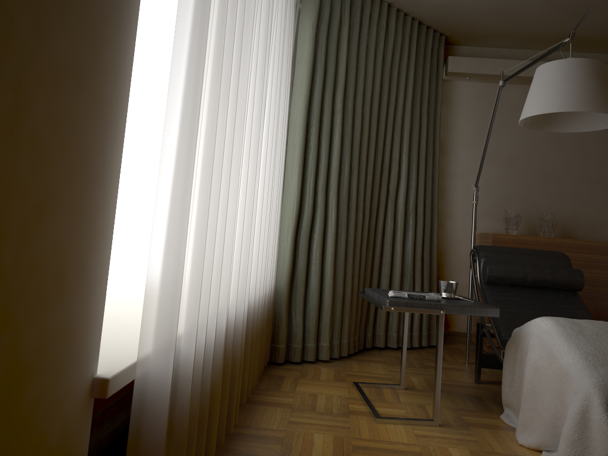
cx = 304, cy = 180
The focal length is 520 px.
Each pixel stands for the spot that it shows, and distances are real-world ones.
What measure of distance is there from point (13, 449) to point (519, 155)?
14.0ft

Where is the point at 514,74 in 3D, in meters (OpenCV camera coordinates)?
(1.27, -0.64, 3.16)

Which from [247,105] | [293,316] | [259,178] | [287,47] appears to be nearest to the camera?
[247,105]

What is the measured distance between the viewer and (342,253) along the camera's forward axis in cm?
337

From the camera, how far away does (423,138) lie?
4.04 metres

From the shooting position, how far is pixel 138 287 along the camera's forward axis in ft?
7.74

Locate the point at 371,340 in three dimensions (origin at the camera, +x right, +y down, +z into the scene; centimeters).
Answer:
(48, 113, 370)

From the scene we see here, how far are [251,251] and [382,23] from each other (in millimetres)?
2307

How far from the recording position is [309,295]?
3222mm

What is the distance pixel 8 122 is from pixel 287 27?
91.0 inches

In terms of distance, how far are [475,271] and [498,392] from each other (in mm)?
1425

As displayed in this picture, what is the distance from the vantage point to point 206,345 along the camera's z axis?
1465 mm

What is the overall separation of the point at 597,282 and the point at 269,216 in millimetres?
2664

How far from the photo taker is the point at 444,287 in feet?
8.53

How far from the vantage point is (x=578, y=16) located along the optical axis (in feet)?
12.3

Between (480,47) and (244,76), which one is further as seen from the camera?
(480,47)

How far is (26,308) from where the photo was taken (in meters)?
0.75

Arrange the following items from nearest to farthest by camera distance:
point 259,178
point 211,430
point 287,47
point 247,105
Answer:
point 211,430 → point 247,105 → point 259,178 → point 287,47

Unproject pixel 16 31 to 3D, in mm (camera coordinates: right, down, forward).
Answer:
(-376, -195, 685)

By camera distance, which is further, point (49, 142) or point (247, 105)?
point (247, 105)

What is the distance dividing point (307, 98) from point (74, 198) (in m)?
2.44

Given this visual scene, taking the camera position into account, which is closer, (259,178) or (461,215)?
(259,178)

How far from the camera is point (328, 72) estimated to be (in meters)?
3.36
